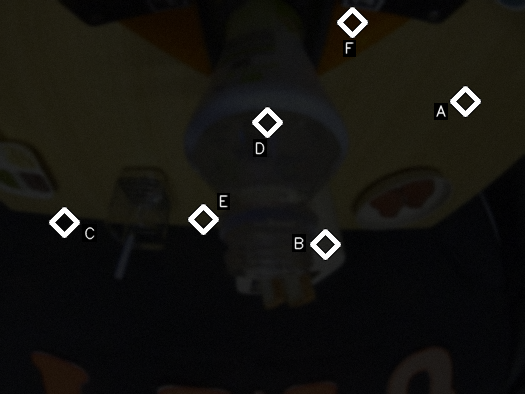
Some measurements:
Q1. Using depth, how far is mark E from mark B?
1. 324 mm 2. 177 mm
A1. 1.

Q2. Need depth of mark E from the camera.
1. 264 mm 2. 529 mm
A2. 2.

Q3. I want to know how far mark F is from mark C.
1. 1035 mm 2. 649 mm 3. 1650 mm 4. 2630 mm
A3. 2.

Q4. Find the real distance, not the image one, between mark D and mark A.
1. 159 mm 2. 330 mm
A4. 2.

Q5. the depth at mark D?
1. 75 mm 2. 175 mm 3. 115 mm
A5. 1.

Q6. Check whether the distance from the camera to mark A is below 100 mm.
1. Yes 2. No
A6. 2.

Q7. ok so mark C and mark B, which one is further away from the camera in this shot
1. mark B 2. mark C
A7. 2.

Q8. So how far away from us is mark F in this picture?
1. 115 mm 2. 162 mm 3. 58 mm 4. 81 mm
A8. 4.

